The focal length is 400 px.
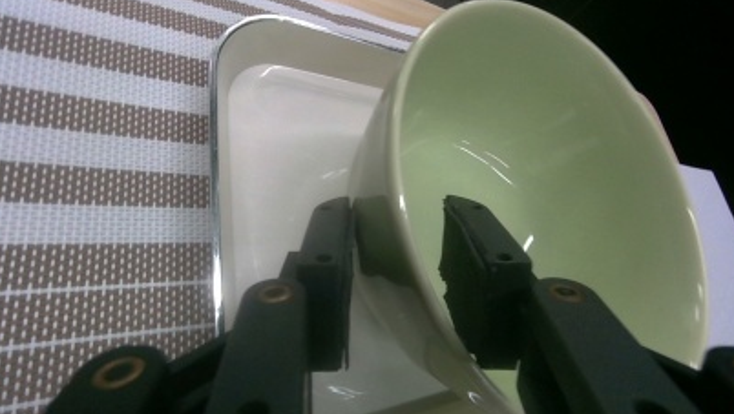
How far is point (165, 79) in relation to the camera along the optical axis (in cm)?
13.0

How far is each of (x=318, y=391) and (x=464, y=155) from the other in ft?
0.32

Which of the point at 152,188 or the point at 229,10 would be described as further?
the point at 229,10

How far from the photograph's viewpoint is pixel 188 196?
12.2 cm

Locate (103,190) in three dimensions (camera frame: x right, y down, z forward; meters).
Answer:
(-0.075, -0.005, 0.110)

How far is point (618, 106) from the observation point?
126 millimetres

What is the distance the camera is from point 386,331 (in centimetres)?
13.9

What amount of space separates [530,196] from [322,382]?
101mm

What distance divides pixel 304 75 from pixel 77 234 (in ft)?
0.32

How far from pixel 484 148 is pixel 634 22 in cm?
128.0

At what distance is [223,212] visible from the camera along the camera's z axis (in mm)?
125

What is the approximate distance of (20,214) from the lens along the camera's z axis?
0.10m

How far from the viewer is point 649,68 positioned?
112.3cm

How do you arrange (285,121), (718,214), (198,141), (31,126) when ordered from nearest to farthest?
(31,126) < (198,141) < (285,121) < (718,214)

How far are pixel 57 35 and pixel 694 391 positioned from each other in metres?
0.17

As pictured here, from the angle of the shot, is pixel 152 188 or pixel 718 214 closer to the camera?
pixel 152 188

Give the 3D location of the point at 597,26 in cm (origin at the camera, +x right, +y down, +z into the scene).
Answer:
(67.8, -53.1, 116.4)

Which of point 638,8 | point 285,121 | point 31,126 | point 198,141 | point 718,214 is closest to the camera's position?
point 31,126

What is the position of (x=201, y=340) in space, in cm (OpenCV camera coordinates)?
(-4.7, 3.8, 11.0)

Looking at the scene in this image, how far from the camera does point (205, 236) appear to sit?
121 mm

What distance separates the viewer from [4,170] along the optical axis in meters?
0.10

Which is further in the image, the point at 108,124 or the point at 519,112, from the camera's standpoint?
the point at 519,112
